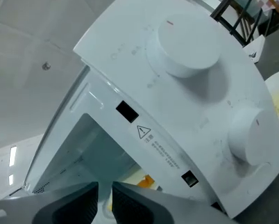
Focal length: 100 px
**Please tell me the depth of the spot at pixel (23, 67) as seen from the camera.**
about 1401 millimetres

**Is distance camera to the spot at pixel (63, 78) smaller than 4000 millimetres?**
yes

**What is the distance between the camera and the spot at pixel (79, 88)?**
about 108 millimetres

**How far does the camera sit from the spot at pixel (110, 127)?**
about 109 millimetres

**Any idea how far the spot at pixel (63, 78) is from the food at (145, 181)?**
about 3632 millimetres

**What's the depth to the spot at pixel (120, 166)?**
about 371 millimetres

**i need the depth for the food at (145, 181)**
about 170 millimetres

